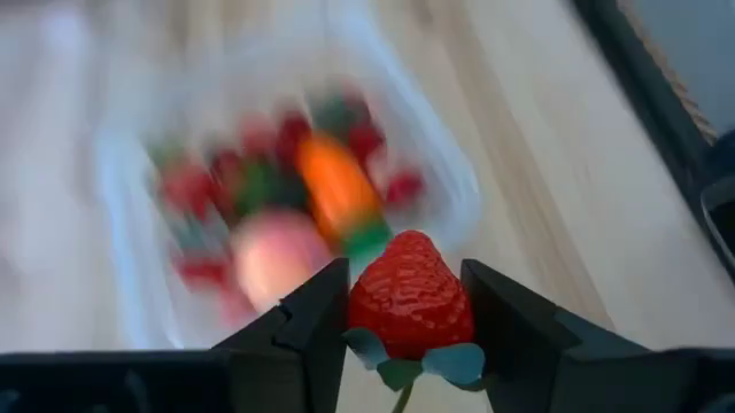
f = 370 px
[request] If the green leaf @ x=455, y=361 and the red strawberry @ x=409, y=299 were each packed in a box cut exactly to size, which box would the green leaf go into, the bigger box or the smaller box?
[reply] the smaller box
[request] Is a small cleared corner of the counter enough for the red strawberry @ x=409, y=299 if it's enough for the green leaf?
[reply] no
